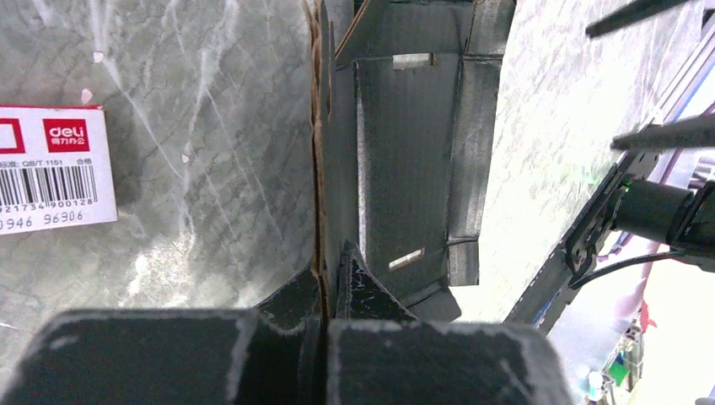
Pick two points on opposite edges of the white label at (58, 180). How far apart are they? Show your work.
Physical size ≈ 3.7 cm
Opposite edges: (58, 108), (58, 227)
Size in the image = 227 - 108 = 119 px
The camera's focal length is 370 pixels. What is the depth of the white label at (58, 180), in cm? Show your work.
Depth = focal length · physical size / size in the image = 370 · 3.7 / 119 = 11.5 cm
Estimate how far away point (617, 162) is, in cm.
41.1
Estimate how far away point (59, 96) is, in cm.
11.6
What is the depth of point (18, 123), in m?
0.101
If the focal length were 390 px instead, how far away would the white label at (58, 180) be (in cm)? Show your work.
Depth = focal length · physical size / size in the image = 390 · 3.7 / 119 = 12.1 cm
